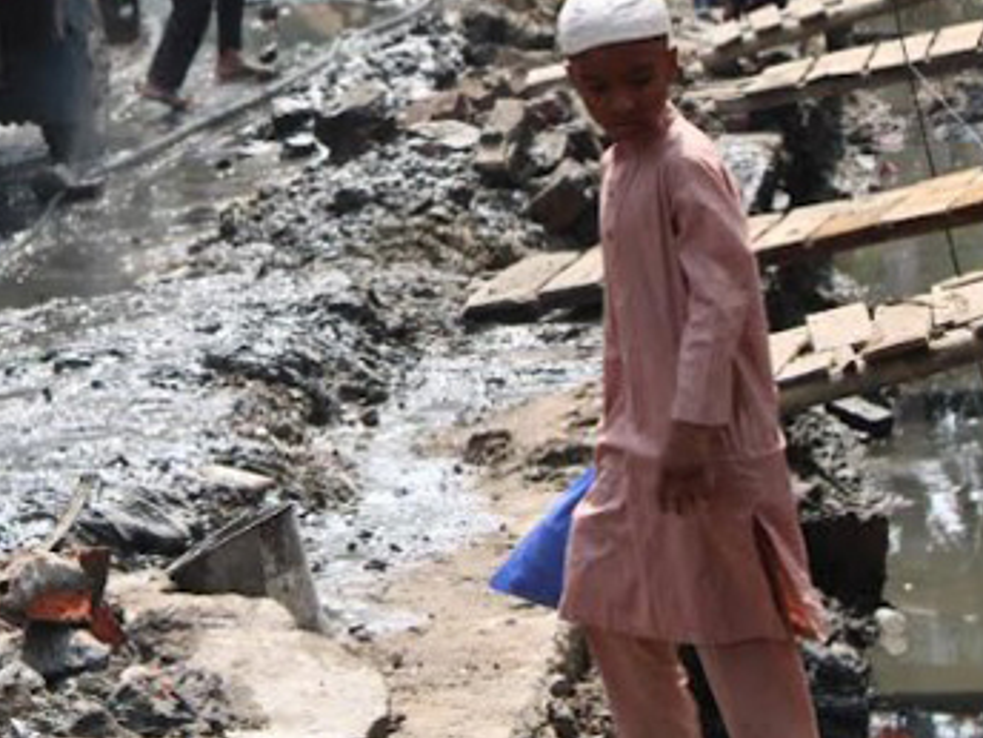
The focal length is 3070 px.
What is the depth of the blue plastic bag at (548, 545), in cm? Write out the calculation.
Edge pixels: (591, 464), (552, 609)
True size ≈ 25.0 cm
Size in pixels = √((591 − 552)² + (609 − 464)²) = 150 px
Depth = focal length × true size / size in pixels = 3070 × 25.0 / 150 = 511.7 cm
